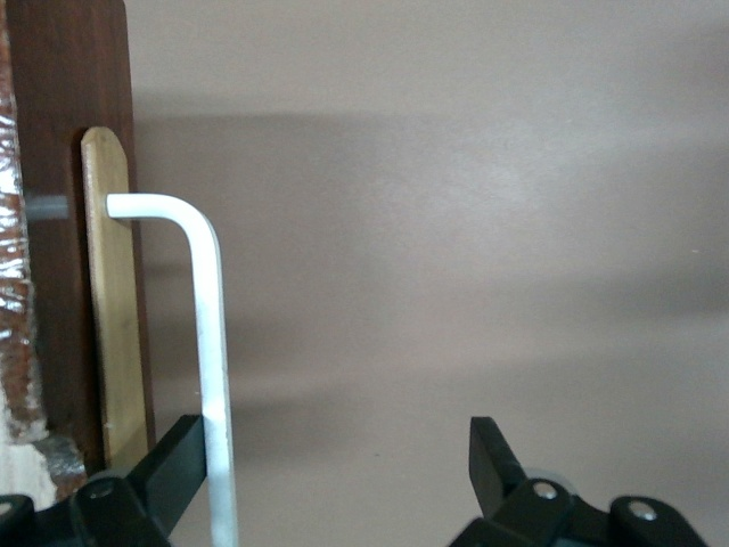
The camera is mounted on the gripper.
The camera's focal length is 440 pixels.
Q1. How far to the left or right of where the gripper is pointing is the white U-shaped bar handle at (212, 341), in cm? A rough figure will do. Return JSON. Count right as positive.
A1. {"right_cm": -4}

